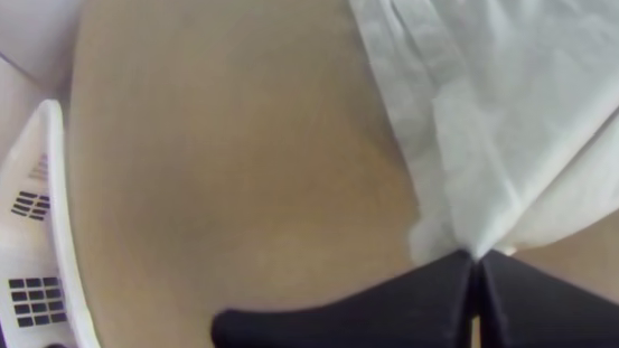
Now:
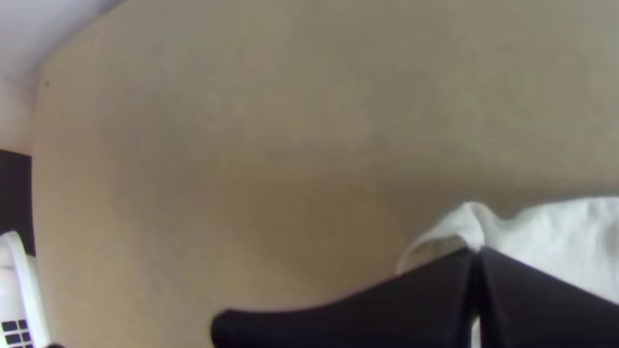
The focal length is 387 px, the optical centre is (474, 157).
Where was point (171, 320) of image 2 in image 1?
[200, 34]
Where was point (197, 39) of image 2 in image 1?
out of view
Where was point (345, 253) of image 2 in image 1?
out of view
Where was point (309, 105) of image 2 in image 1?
out of view
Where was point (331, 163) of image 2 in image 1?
out of view
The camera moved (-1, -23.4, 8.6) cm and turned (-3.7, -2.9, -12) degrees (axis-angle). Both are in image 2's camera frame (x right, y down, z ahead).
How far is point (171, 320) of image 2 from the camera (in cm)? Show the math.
Same point in image 1: (200, 34)
Lens distortion: too large to triangulate
Estimated depth ~ 14.4 cm
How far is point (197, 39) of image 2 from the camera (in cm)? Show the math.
Same point in image 1: out of view, so can't triangulate
Estimated depth ~ 16.6 cm
